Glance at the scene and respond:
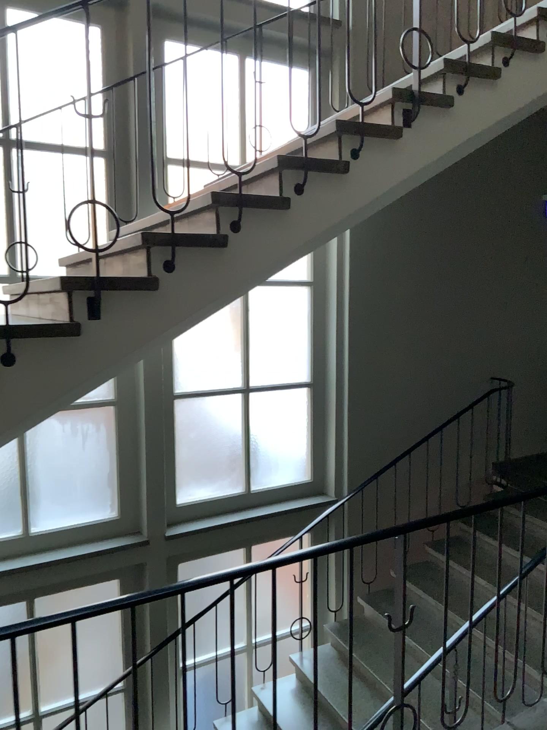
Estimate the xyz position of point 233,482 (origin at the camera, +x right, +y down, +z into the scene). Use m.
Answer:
(-0.31, 1.00, 4.88)

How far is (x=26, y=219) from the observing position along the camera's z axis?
3.66 m

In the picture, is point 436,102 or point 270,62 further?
point 270,62

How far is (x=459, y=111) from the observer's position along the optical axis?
296 cm

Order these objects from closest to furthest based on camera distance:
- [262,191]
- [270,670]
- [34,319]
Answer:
[270,670] < [34,319] < [262,191]

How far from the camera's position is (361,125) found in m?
2.78

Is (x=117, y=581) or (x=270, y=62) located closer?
(x=117, y=581)

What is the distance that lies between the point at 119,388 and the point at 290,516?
1747 millimetres

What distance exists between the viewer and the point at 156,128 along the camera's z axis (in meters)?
4.10

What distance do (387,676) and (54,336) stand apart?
10.9 ft

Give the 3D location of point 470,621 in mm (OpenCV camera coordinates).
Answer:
(750, 1003, 2301)

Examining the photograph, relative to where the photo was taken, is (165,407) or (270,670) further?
(165,407)

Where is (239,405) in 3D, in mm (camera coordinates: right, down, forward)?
(-262, 380, 4820)

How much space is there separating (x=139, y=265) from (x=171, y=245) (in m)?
0.18

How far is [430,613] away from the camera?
13.7 ft

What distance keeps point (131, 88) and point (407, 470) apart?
11.6ft

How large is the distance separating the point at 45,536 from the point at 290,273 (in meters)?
2.66

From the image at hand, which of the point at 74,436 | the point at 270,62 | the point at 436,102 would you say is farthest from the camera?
the point at 270,62

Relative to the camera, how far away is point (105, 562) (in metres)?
4.19

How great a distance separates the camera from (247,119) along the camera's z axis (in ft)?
15.2

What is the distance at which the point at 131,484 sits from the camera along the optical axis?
4.32 m

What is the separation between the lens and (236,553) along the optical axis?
15.6ft

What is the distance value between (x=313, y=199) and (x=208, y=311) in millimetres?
673
